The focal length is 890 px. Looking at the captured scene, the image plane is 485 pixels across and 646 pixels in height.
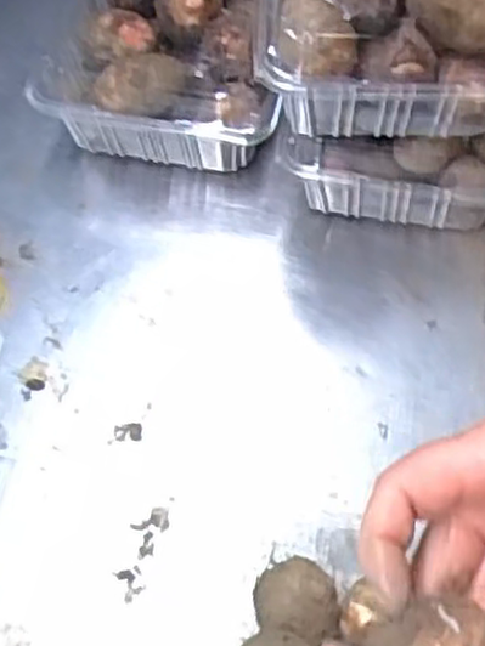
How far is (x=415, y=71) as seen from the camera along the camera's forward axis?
385mm

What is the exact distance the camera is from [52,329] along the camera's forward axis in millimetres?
461

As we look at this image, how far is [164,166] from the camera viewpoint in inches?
19.80

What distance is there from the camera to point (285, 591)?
36.0cm

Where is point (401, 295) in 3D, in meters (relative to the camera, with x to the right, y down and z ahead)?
(0.084, -0.014, 0.465)

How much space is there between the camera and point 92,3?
0.502 meters

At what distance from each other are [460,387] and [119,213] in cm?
20.6

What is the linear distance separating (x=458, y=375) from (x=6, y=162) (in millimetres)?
276

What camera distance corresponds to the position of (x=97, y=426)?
1.428ft

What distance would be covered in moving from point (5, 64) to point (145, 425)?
24.7 cm

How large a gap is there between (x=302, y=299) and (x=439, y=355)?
0.252 ft

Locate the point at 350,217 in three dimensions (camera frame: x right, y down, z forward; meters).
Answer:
(0.059, -0.057, 0.481)

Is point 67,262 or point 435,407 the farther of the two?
point 67,262

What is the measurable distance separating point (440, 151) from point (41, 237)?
0.215 m

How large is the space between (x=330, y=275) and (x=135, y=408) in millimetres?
123

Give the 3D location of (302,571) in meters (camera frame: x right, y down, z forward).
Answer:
(0.025, 0.102, 0.366)

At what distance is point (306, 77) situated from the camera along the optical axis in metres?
0.375

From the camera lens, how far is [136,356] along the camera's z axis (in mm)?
456

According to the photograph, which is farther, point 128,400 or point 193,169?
point 193,169

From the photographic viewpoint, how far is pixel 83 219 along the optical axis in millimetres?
493
